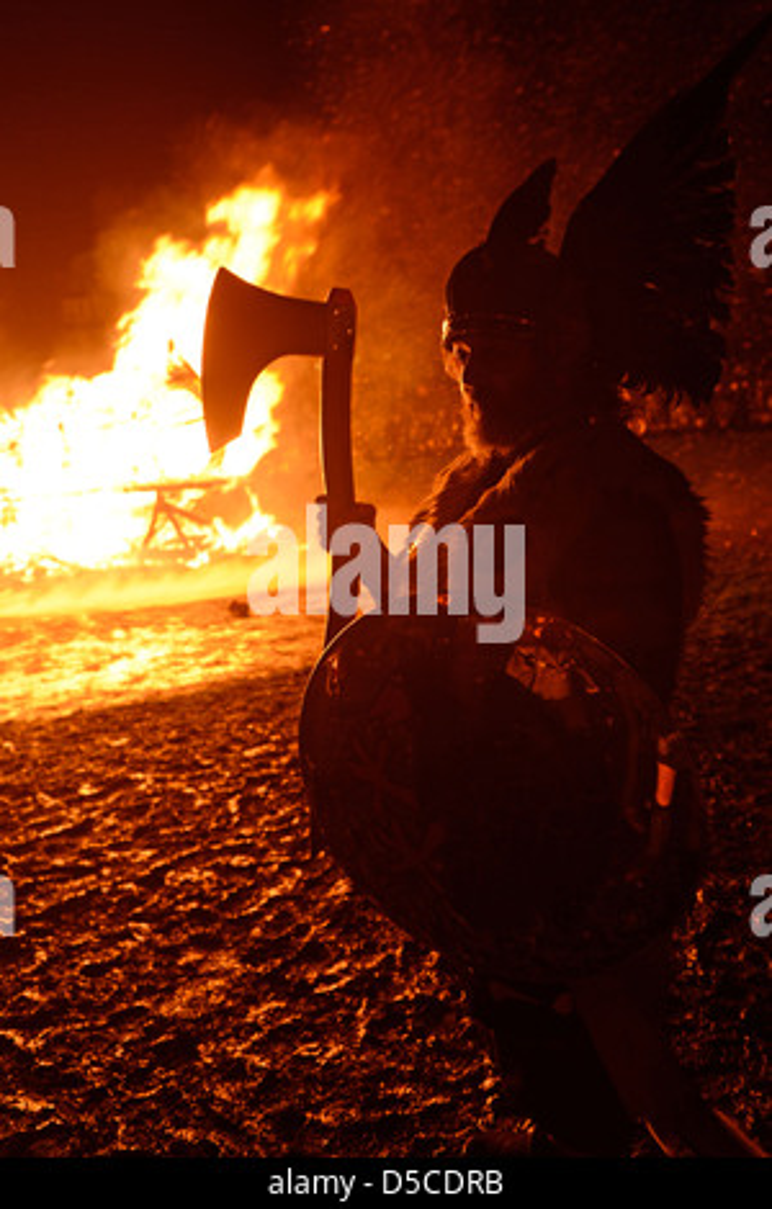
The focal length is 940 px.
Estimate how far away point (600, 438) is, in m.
1.57
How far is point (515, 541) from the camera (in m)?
1.54
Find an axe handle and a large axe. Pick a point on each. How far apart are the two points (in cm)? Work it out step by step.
Axe handle: at (338, 428), depth ≈ 147.1 cm
Large axe: at (263, 343), depth ≈ 144.8 cm
Offset in the image plane ≈ 17.0 cm
Depth offset = 147.1 − 144.8 = 2.3 cm
Straight-line distance = √(offset in the image plane² + depth offset²) = √(17.0² + 2.3²) = 17.2 cm
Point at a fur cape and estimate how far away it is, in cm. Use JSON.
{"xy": [593, 536], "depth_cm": 149.8}
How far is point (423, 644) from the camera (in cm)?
125.6
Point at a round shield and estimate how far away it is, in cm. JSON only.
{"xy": [497, 790], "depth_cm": 123.3}
